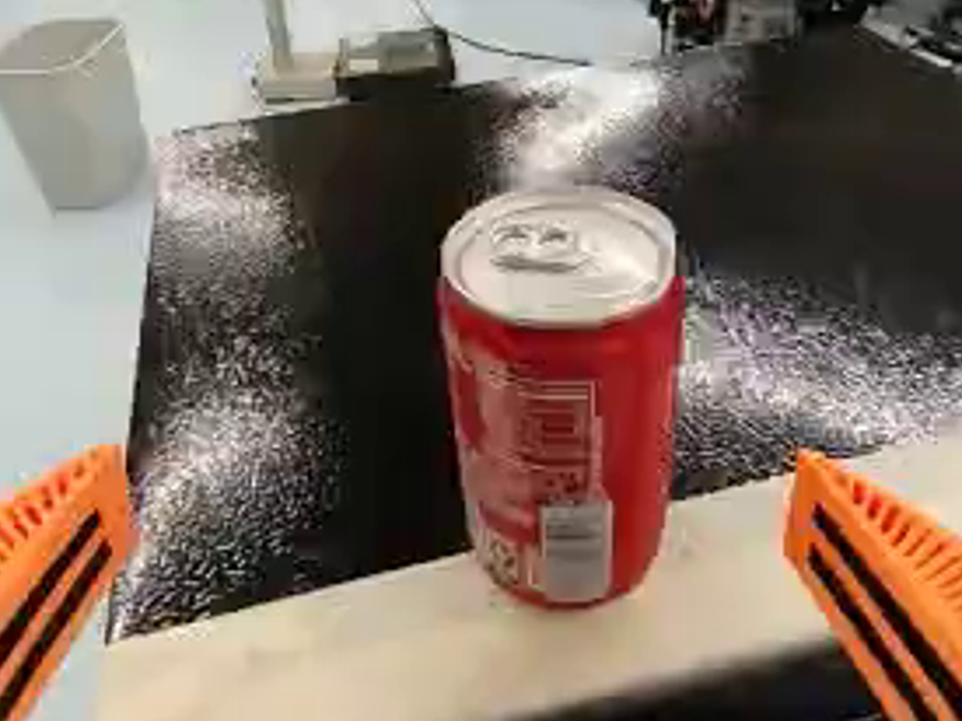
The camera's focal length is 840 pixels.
Turn this picture through a half turn: is the pale strip then on the left or right of it?
1. right
2. left
Answer: 1
If the camera pans steadily, which direction, right or left, keeps the pale strip in view the longest?
1. left
2. right
Answer: 1
